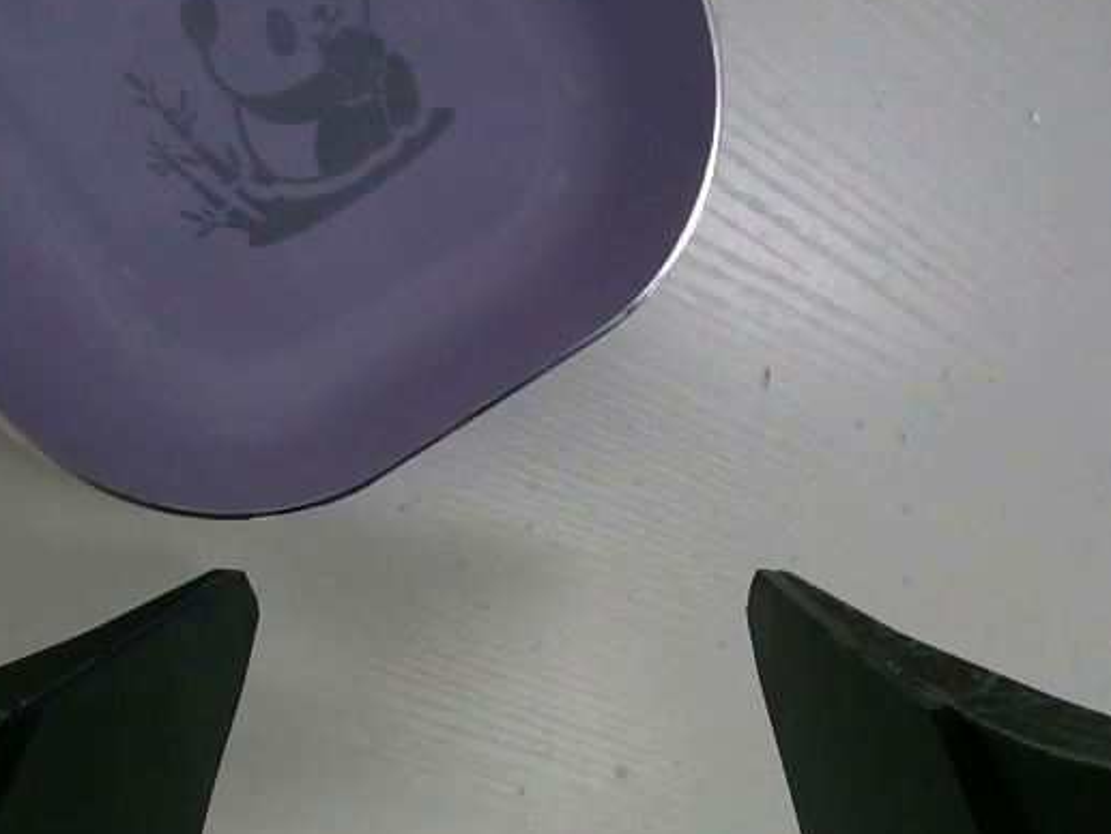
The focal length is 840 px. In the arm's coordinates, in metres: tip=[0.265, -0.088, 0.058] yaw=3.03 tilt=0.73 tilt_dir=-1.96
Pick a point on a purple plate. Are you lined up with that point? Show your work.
Purple plate: at (239, 228)
Going straight down, the gripper lands at: (457, 531)
Gap right in the image ≈ -0.043 m
Gap up in the image ≈ 0.066 m
Image right, in the arm's axes = (cos(yaw), sin(yaw)) = (cos(3.03), sin(3.03)) = (-0.994, 0.111)
Image up, in the arm's axes = (-sin(yaw), cos(yaw)) = (-0.111, -0.994)
Move = gap right · image right + gap up · image up = -0.043 · (-0.994, 0.111) + 0.066 · (-0.111, -0.994) = (0.035, -0.070) m
Target = tip + move = (0.265, -0.088) + (0.035, -0.070) = (0.300, -0.158) m
Length of the move = √(0.035² + (-0.070)²) = 0.078 m
Lined up (within 0.02 m)? 0.078 ≥ 0.02, so no
